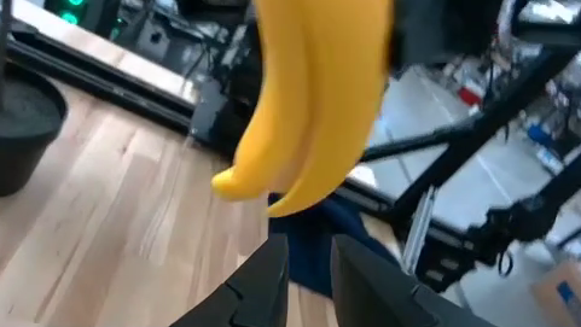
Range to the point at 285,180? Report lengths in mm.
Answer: Somewhere near 116 mm.
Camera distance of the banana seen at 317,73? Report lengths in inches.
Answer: Close to 3.5 in.
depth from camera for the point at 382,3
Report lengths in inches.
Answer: Depth: 3.5 in.
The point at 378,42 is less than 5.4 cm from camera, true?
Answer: no
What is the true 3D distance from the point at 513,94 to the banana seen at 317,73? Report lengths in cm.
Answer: I'd say 63.1 cm.
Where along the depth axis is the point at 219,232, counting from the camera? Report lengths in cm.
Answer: Close to 51.2 cm.
